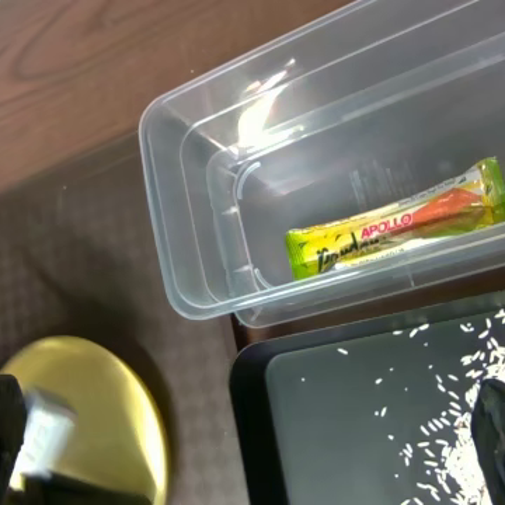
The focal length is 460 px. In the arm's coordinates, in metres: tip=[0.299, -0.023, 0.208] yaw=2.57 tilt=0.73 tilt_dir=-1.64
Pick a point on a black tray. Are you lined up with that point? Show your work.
Black tray: at (323, 458)
Going straight down, the gripper lands at: (375, 366)
Error right in the picture ≈ -0.036 m
Error up in the picture ≈ -0.059 m
Picture right, in the arm's axes = (cos(yaw), sin(yaw)) = (cos(2.57), sin(2.57)) = (-0.841, 0.541)
Picture up, in the arm's axes = (-sin(yaw), cos(yaw)) = (-0.541, -0.841)
Move = error right * picture right + error up * picture up = -0.036 * (-0.841, 0.541) + (-0.059) * (-0.541, -0.841) = (0.062, 0.030) m
Target = tip + move = (0.299, -0.023) + (0.062, 0.030) = (0.361, 0.007) m
Distance to move = sqrt(0.062^2 + 0.030^2) = 0.069 m
Lined up (within 0.02 m)? 0.069 >= 0.02, so no
